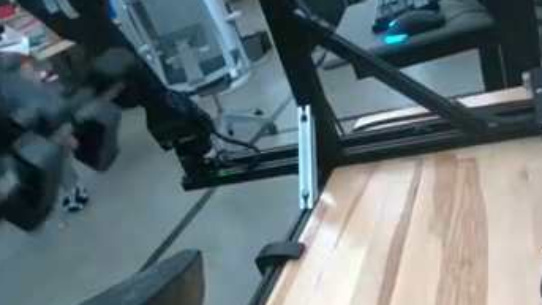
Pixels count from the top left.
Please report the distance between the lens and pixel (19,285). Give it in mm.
2719 mm
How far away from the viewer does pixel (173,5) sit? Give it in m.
3.228 m
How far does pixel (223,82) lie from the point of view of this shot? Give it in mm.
3382 mm
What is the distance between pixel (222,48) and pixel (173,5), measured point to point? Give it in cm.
37.7 cm
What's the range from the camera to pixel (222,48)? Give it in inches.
130.2 in
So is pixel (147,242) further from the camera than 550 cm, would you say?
no
